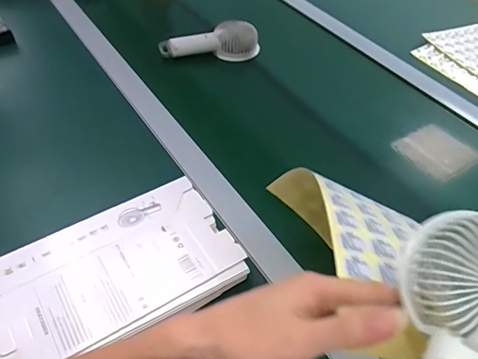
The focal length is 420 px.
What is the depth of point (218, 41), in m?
0.749
